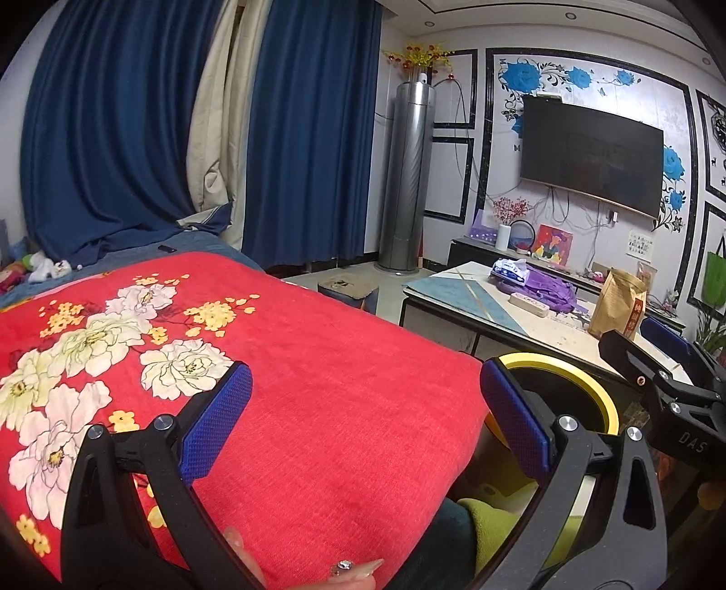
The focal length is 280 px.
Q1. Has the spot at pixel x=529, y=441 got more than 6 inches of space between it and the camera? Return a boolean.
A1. false

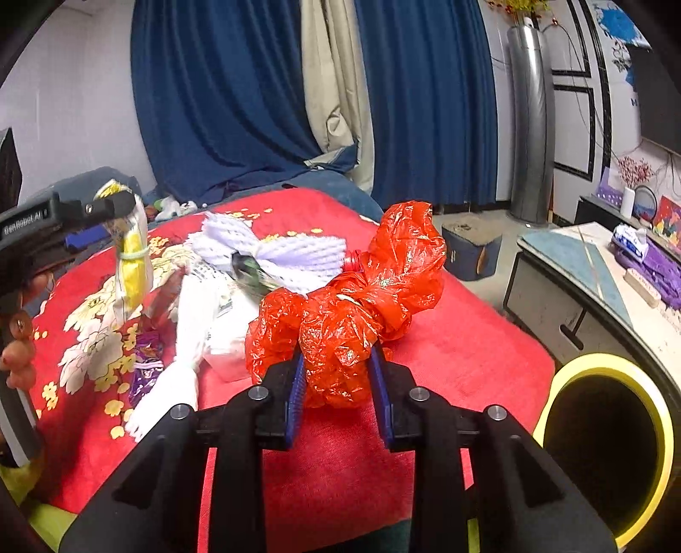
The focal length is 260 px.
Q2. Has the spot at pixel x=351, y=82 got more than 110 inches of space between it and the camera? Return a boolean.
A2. false

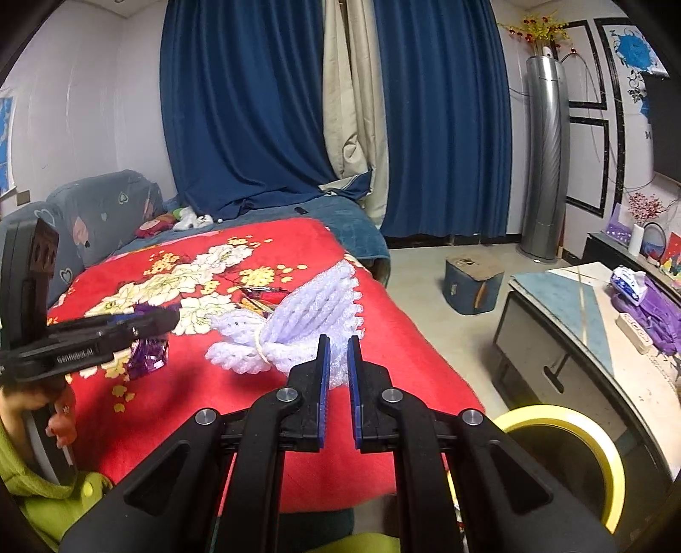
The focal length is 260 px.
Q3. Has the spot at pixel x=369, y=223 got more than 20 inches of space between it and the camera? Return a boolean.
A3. true

